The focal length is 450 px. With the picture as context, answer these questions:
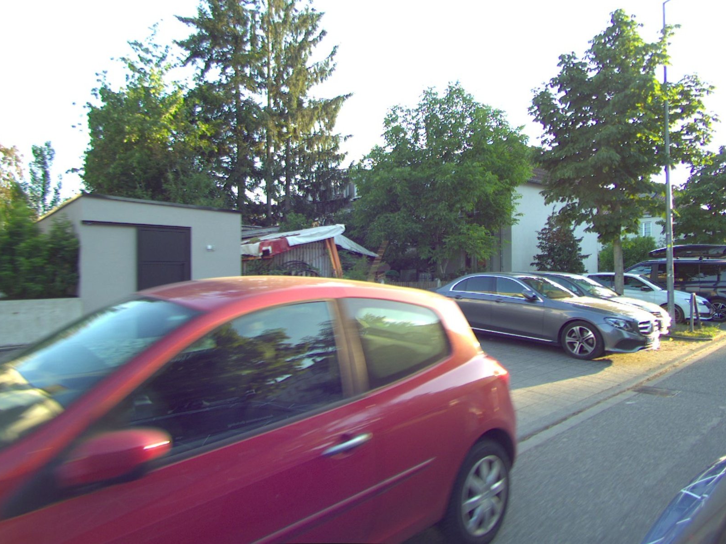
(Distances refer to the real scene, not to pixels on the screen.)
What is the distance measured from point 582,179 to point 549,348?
20.7 feet

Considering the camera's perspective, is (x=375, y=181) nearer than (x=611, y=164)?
No

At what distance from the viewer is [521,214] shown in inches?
909

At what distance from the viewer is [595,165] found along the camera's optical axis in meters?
11.6

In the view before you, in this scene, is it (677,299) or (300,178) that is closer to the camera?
(677,299)

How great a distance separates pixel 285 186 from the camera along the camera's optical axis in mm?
27750

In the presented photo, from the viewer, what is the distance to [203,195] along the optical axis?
64.2ft

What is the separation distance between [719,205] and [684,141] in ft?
36.7

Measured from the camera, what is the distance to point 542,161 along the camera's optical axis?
13595 millimetres

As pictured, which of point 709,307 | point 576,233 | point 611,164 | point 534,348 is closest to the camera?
point 534,348

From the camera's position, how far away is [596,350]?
806cm

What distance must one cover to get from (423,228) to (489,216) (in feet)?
12.5

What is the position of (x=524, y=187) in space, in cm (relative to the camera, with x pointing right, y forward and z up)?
(811, 2327, 412)

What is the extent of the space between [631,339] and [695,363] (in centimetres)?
113

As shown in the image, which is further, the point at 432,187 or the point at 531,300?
the point at 432,187

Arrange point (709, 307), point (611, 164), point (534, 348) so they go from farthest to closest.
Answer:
1. point (709, 307)
2. point (611, 164)
3. point (534, 348)

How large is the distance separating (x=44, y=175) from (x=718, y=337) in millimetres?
21090

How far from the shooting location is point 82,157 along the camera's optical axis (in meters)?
20.9

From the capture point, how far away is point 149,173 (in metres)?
18.3

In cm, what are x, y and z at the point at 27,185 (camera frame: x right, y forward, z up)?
(-1237, 1581, 308)

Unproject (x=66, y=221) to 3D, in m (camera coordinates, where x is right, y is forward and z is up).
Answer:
(-5.61, 8.13, 0.92)

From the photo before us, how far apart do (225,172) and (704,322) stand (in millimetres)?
21505

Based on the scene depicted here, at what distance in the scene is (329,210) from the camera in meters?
28.2
